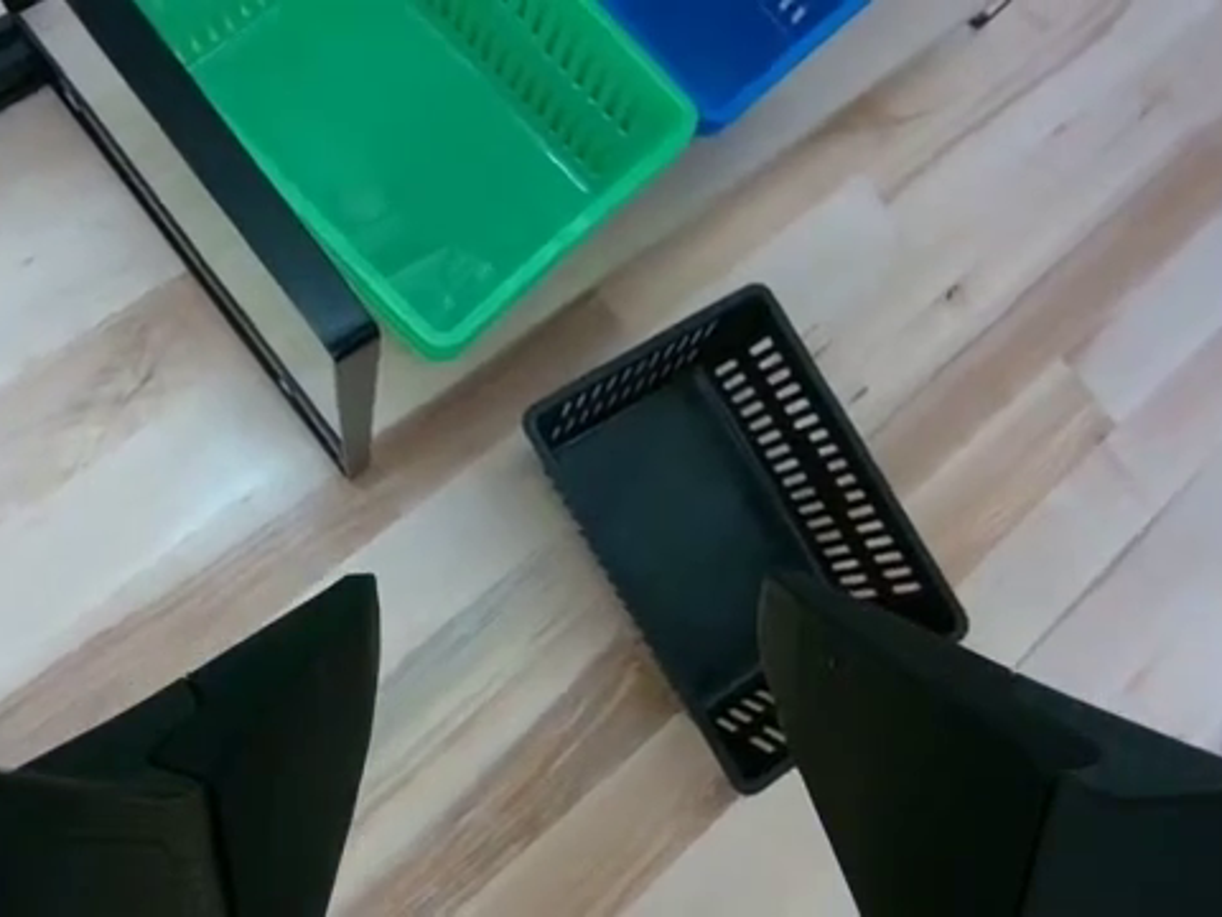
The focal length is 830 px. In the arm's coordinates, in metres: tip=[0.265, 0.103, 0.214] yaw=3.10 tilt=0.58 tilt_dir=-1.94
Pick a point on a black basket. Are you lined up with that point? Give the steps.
Black basket: at (742, 520)
Going straight down, the gripper lands at: (403, 627)
Gap right in the image ≈ 0.145 m
Gap up in the image ≈ 0.046 m
Image right, in the arm's axes = (cos(yaw), sin(yaw)) = (cos(3.10), sin(3.10)) = (-0.999, 0.042)
Image up, in the arm's axes = (-sin(yaw), cos(yaw)) = (-0.042, -0.999)
Move = gap right × image right + gap up × image up = 0.145 × (-0.999, 0.042) + 0.046 × (-0.042, -0.999) = (-0.147, -0.040) m
Target = tip + move = (0.265, 0.103) + (-0.147, -0.040) = (0.118, 0.063) m
Distance to move = √((-0.147)² + (-0.040)²) = 0.152 m
Lined up (within 0.02 m)? 0.152 ≥ 0.02, so no
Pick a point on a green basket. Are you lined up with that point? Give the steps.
Green basket: at (411, 154)
Going straight down, the gripper lands at: (403, 627)
Gap right in the image ≈ -0.008 m
Gap up in the image ≈ 0.165 m
Image right, in the arm's axes = (cos(yaw), sin(yaw)) = (cos(3.10), sin(3.10)) = (-0.999, 0.042)
Image up, in the arm's axes = (-sin(yaw), cos(yaw)) = (-0.042, -0.999)
Move = gap right × image right + gap up × image up = -0.008 × (-0.999, 0.042) + 0.165 × (-0.042, -0.999) = (0.001, -0.165) m
Target = tip + move = (0.265, 0.103) + (0.001, -0.165) = (0.266, -0.062) m
Distance to move = √(0.001² + (-0.165)²) = 0.165 m
Lined up (within 0.02 m)? 0.165 ≥ 0.02, so no
